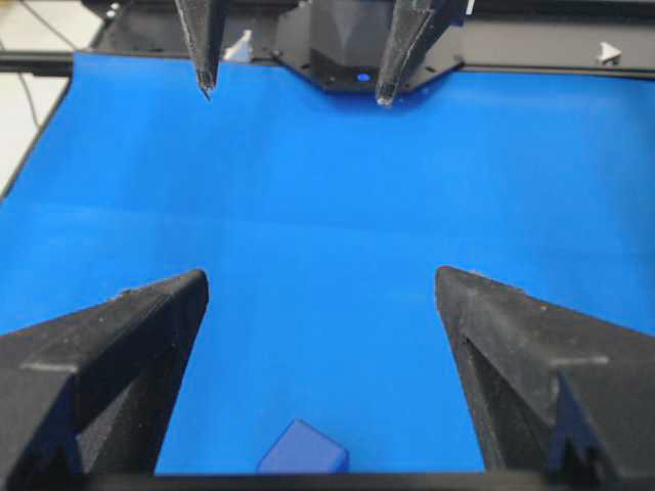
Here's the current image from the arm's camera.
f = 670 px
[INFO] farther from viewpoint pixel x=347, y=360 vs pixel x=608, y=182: pixel x=608, y=182
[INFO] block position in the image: x=304, y=451
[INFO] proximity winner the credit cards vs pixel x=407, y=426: credit cards not visible
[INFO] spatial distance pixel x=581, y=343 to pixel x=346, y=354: 37.1 centimeters
